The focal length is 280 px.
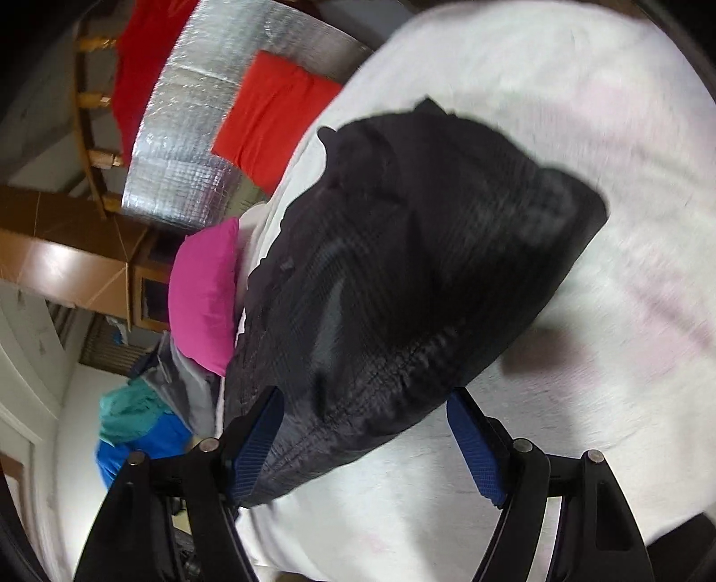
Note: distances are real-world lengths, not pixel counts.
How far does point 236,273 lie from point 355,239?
542mm

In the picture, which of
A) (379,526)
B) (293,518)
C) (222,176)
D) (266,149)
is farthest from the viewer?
(222,176)

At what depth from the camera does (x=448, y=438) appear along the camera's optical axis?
14.0 cm

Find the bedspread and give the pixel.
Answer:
(603, 335)

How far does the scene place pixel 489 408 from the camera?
0.12 metres

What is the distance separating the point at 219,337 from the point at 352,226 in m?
0.54

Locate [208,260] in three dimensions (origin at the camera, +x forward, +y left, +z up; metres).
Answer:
(0.559, 0.351, 0.124)

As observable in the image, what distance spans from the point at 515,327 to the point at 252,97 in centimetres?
91.9

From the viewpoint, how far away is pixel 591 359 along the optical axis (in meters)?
0.09

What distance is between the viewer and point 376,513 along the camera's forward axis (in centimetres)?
16.6

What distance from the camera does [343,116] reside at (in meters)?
0.40

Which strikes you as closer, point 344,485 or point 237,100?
point 344,485

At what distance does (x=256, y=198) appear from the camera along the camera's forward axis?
3.285ft

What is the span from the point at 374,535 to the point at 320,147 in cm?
56.5

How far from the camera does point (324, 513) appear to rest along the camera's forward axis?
0.710 feet

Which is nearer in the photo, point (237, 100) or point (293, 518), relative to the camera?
point (293, 518)

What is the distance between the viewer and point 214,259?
55.0 centimetres

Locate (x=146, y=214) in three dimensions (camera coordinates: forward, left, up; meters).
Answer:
(0.828, 0.881, 0.411)
